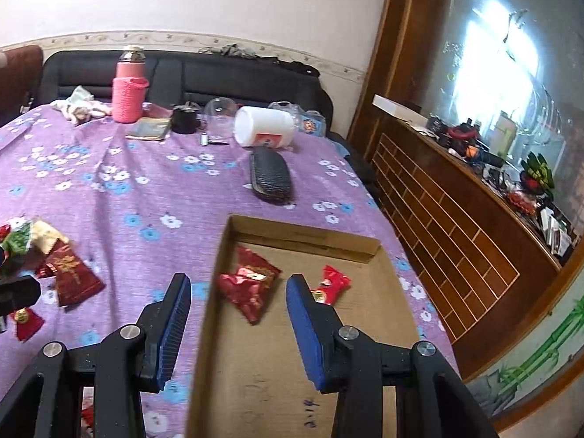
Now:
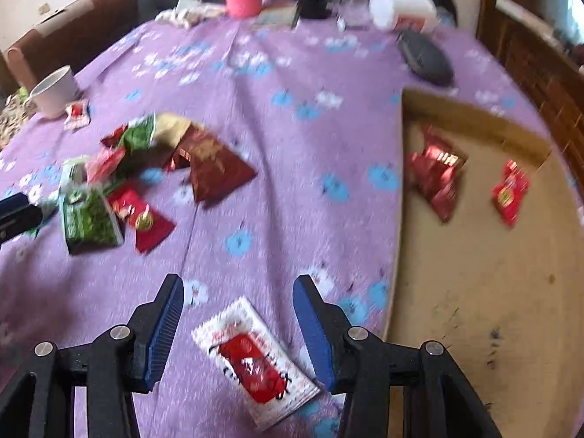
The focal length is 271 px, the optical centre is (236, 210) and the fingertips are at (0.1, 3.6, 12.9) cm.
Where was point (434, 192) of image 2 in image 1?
[243, 302]
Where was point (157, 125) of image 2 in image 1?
[33, 231]
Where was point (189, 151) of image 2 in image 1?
[54, 264]
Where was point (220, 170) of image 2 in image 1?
[77, 282]
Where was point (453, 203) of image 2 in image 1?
[261, 308]
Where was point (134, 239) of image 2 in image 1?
[14, 328]
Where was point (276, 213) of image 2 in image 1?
[117, 318]
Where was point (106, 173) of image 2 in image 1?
out of view
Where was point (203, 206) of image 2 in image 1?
[64, 310]
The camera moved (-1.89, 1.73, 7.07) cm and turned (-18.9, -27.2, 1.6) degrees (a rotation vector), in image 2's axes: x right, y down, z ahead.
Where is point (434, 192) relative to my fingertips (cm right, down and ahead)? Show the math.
In image 1: (243, 302)
Lens distortion: too large to triangulate
Estimated depth: about 15.1 cm
Right of the camera: about 13.7 cm
Down from the camera: about -1.2 cm
Offset = (right, down, depth) - fingertips = (13.7, -1.2, 15.1) - (0.1, 3.6, 12.9) = (13.6, -4.8, 2.2) cm
Between the fingers? no
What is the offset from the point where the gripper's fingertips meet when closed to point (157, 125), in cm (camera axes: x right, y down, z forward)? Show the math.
In image 1: (33, 231)
Lens distortion: too large to triangulate
Estimated depth: about 26.6 cm
Right of the camera: about -8.3 cm
Down from the camera: about -8.9 cm
Offset = (right, down, depth) - fingertips = (-8.3, -8.9, 26.6) - (0.1, 3.6, 12.9) = (-8.4, -12.5, 13.7) cm
Between the fingers? no
